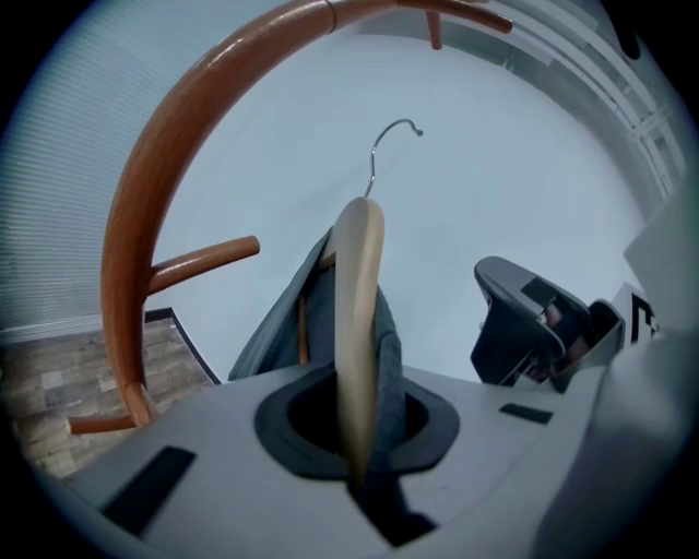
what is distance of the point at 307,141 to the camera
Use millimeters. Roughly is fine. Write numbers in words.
Four hundred ninety-six millimetres.
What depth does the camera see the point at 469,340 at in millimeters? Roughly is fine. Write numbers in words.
Four hundred thirty-seven millimetres.
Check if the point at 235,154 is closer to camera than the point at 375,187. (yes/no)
No.
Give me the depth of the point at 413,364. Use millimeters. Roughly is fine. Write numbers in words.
Four hundred seventy-three millimetres.
